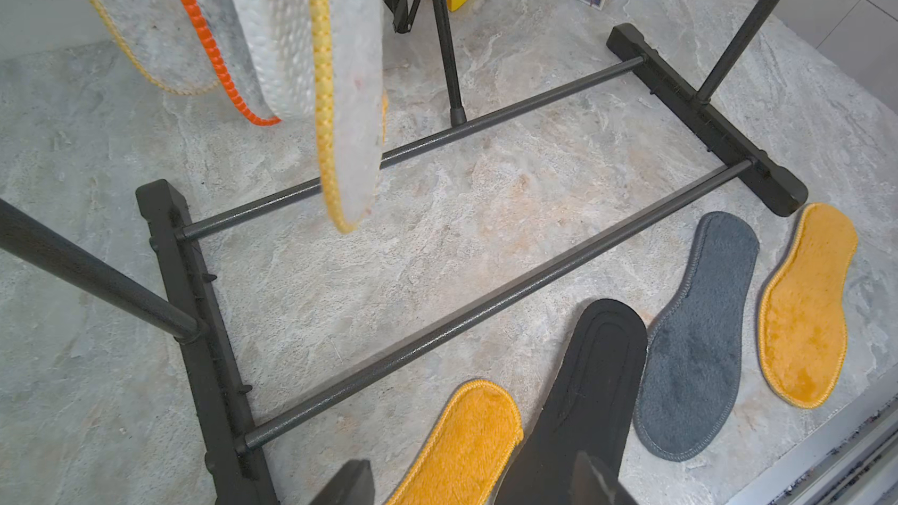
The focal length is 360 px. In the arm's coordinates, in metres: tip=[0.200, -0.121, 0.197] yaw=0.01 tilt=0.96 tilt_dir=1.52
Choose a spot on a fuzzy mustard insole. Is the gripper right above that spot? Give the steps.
Fuzzy mustard insole: pixel (804, 330)
Where the gripper would land: (453, 470)
Offset right in the image ~ 0.328 m
Offset up in the image ~ 0.108 m
Image right, in the arm's axes = (cos(yaw), sin(yaw)) = (cos(0.01), sin(0.01)) = (1.000, 0.010)
Image up, in the arm's axes = (-sin(yaw), cos(yaw)) = (-0.010, 1.000)
Move = offset right * image right + offset up * image up = 0.328 * (1.000, 0.010) + 0.108 * (-0.010, 1.000) = (0.327, 0.111) m
Target = tip + move = (0.200, -0.121) + (0.327, 0.111) = (0.527, -0.010) m
Distance to move = sqrt(0.327**2 + 0.111**2) = 0.345 m
Lined up (within 0.02 m)? 0.345 >= 0.02, so no
